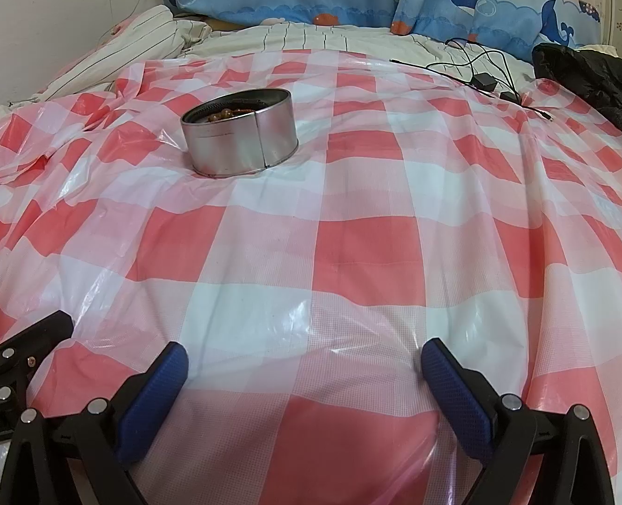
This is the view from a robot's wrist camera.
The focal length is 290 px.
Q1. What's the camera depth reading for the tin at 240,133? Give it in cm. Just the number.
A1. 19.3

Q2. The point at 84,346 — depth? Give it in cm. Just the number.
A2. 10.2

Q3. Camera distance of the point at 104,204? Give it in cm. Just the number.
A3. 17.0

